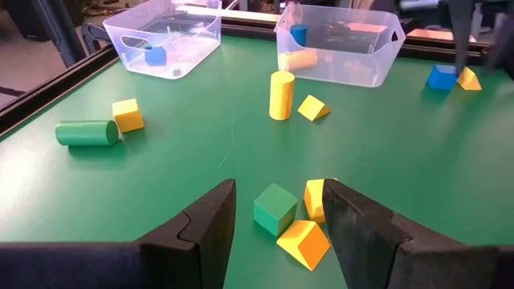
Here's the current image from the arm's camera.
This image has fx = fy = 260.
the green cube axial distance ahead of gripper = 10.0 cm
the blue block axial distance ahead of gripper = 33.8 cm
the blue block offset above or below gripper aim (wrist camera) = 1.8 cm up
